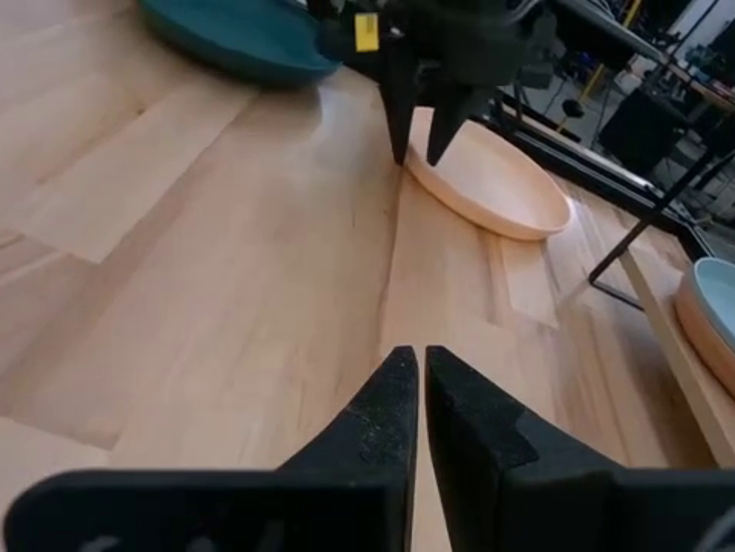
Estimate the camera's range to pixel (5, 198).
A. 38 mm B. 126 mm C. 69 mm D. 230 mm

D. 230 mm

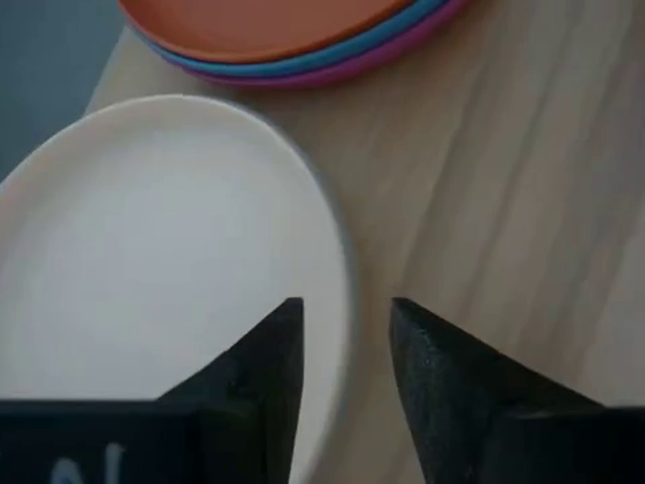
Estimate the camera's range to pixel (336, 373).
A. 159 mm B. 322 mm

A. 159 mm

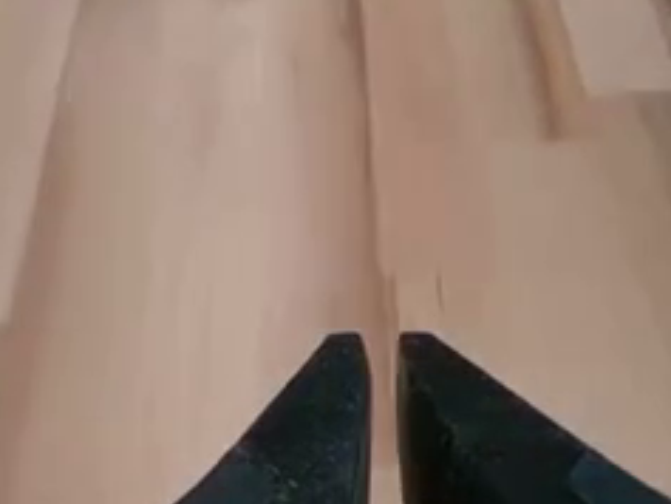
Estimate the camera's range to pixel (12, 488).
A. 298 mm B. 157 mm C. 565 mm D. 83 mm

A. 298 mm

